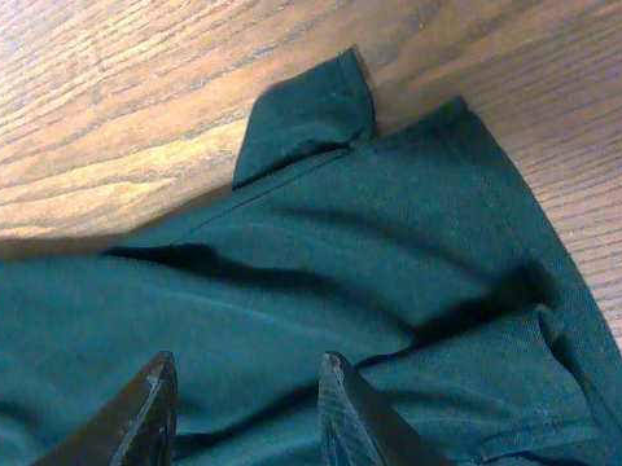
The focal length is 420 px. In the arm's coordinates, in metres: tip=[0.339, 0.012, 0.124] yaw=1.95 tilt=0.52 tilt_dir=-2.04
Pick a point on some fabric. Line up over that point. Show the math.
Fabric: at (375, 253)
Spot straight below the gripper: (341, 288)
Offset right in the picture ≈ 0.016 m
Offset up in the picture ≈ 0.018 m
Picture right, in the arm's axes = (cos(yaw), sin(yaw)) = (cos(1.95), sin(1.95)) = (-0.370, 0.929)
Picture up, in the arm's axes = (-sin(yaw), cos(yaw)) = (-0.929, -0.370)
Move = offset right * picture right + offset up * picture up = 0.016 * (-0.370, 0.929) + 0.018 * (-0.929, -0.370) = (-0.023, 0.008) m
Goal = tip + move = (0.339, 0.012) + (-0.023, 0.008) = (0.316, 0.020) m
Distance to move = sqrt((-0.023)^2 + 0.008^2) = 0.024 m
Lined up already (within 0.02 m)? 0.024 >= 0.02, so no
